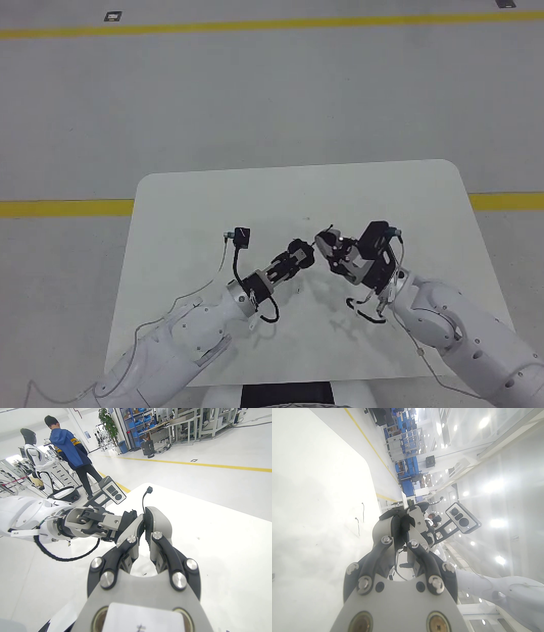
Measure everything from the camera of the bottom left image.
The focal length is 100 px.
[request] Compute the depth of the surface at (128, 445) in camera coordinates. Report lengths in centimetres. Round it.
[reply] 470 centimetres
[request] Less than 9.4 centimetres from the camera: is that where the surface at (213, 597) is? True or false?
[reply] false
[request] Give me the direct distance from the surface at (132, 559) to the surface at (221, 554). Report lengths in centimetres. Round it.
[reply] 31 centimetres
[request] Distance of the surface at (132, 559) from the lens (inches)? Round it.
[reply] 3 inches
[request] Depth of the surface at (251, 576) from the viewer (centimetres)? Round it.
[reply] 23 centimetres
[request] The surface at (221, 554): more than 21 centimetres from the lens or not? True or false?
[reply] true
